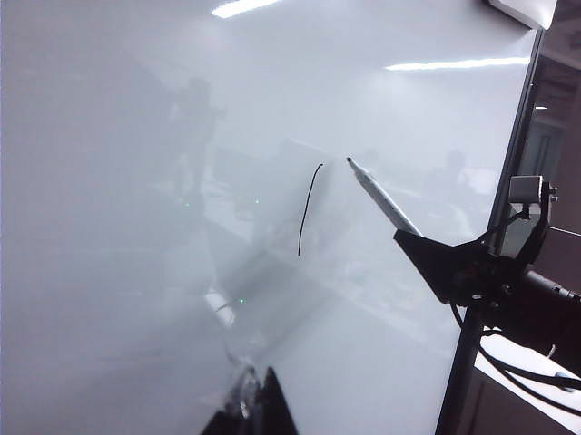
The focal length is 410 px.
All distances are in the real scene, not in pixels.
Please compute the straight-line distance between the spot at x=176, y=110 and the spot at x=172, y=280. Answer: That's roughly 149 millimetres.
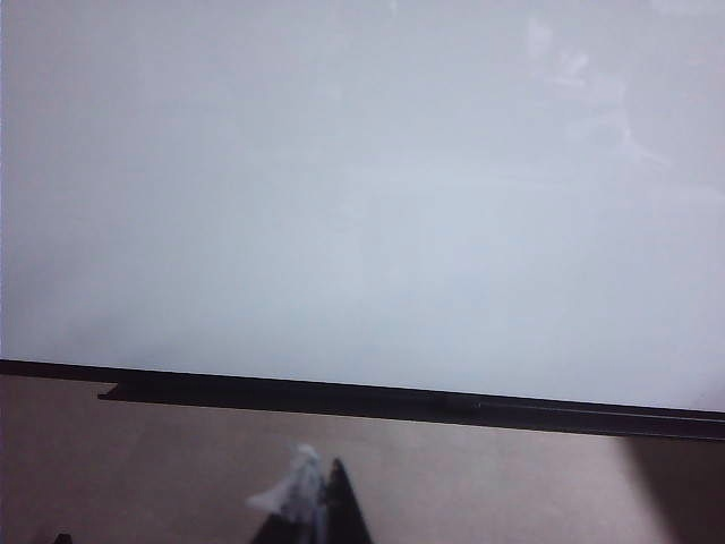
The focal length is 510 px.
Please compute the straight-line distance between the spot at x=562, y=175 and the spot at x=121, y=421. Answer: That's roughly 374 millimetres.
